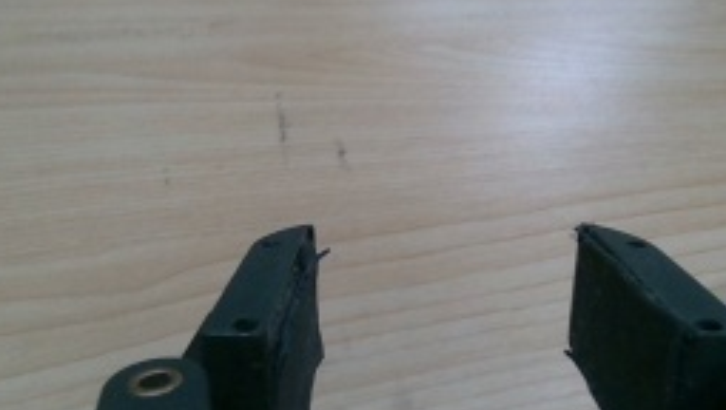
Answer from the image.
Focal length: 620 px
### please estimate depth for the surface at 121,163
roughly 0.227 metres

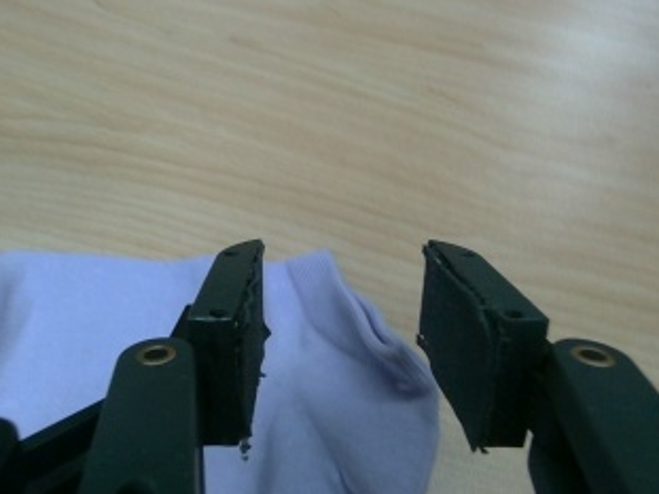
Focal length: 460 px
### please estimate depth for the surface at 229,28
roughly 0.268 metres

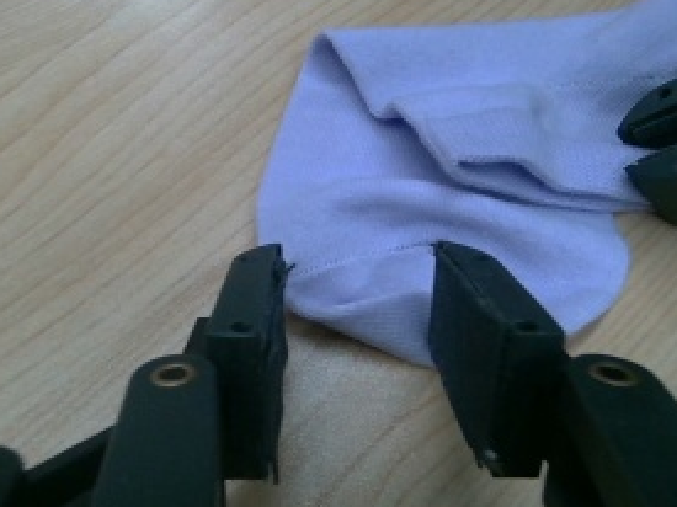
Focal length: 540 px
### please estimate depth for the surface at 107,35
roughly 0.150 metres

